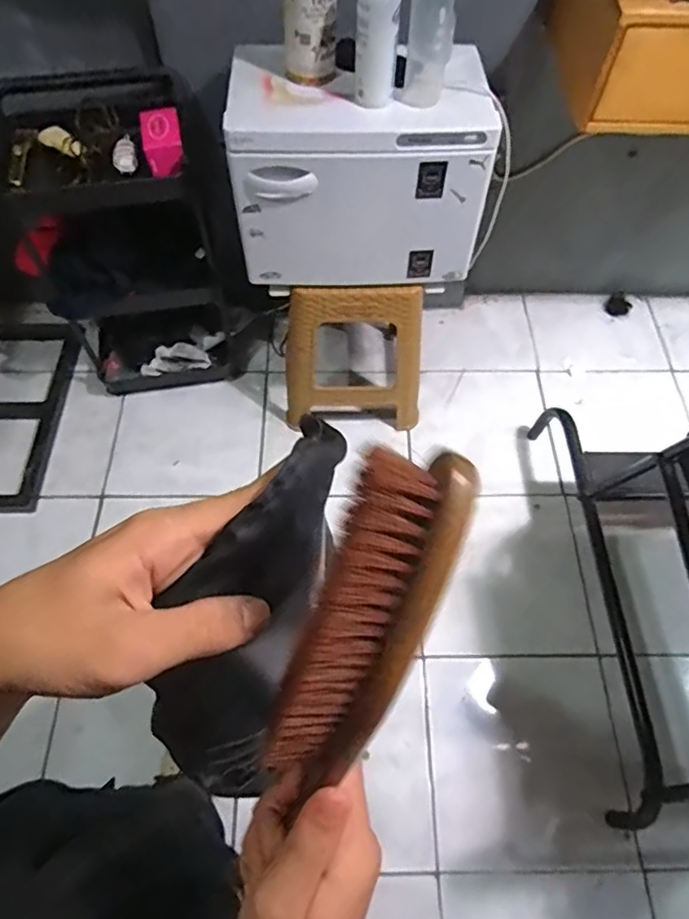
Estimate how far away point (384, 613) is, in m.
0.19
